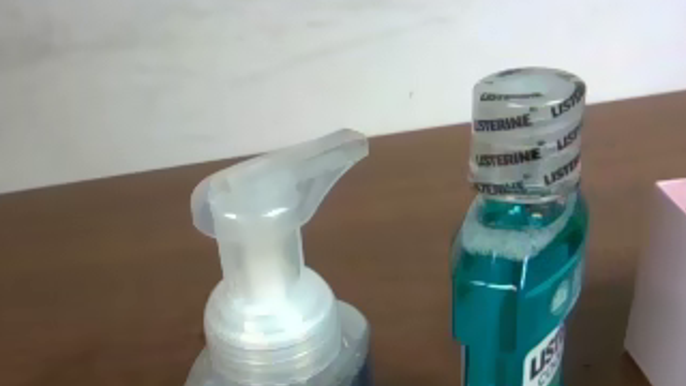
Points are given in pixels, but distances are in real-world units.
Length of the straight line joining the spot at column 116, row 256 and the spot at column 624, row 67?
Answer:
45.9cm.
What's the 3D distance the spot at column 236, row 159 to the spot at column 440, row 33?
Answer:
20.2cm.
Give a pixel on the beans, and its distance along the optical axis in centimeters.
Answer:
Not visible.
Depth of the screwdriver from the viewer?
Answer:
No screwdriver visible.
